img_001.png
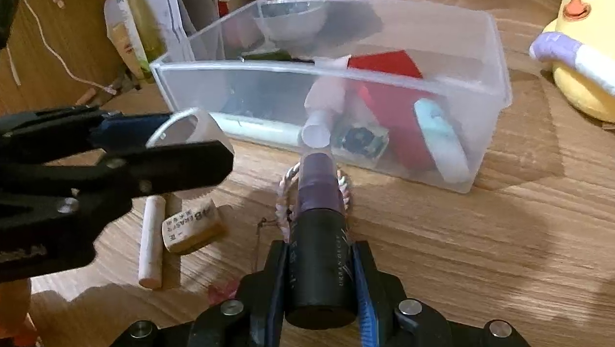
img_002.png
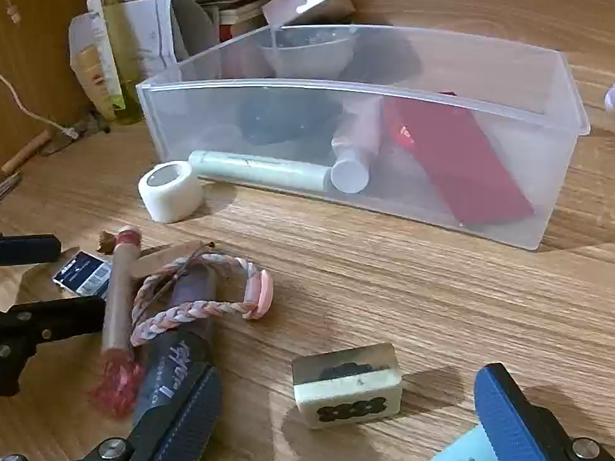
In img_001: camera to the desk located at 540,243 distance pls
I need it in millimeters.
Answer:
139
